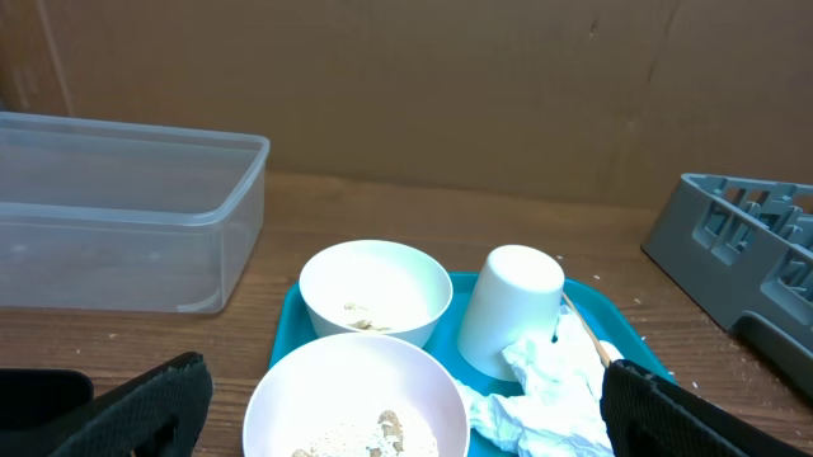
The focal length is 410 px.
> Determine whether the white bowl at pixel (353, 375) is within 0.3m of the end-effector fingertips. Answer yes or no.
Yes
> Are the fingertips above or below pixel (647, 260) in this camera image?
The fingertips appear below pixel (647, 260) in the camera image.
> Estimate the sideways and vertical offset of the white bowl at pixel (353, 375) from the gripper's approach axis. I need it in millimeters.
To center the white bowl at pixel (353, 375) on the tool axis, the gripper moves 33mm to the left and 122mm down.
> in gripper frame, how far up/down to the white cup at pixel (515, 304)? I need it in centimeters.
The TCP, moving up or down in the gripper frame to center on the white cup at pixel (515, 304), needs to go 9.9cm down.
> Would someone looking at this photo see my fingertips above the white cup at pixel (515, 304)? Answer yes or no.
No.
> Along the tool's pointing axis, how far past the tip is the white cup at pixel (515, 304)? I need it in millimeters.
The white cup at pixel (515, 304) lies ahead of the gripper tips, along the gripper axis, by 163mm.
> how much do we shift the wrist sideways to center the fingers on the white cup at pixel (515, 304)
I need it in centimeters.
Measured left/right from the fingertips, the white cup at pixel (515, 304) sits 7.5cm to the right.
